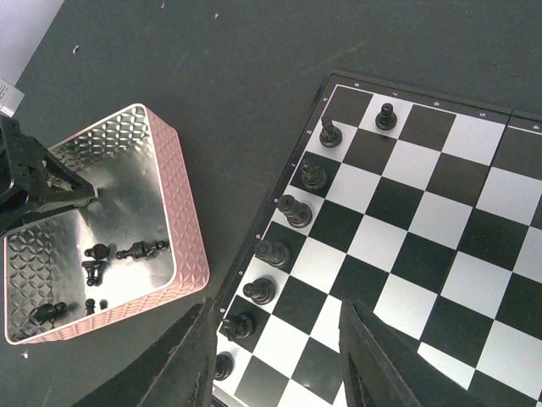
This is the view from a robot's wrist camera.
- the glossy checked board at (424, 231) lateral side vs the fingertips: right
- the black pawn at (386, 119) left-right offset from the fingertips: 3 in right
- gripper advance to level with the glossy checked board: 5 in
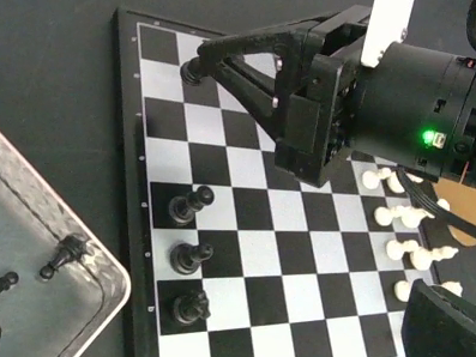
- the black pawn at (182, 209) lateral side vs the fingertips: left
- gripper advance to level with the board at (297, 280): 7 in
